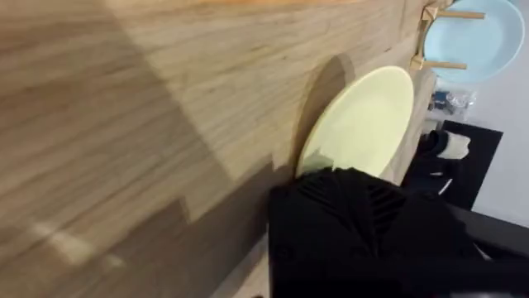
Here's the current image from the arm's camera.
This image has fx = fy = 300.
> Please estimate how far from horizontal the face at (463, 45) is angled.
84 degrees.
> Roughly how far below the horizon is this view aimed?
29 degrees.
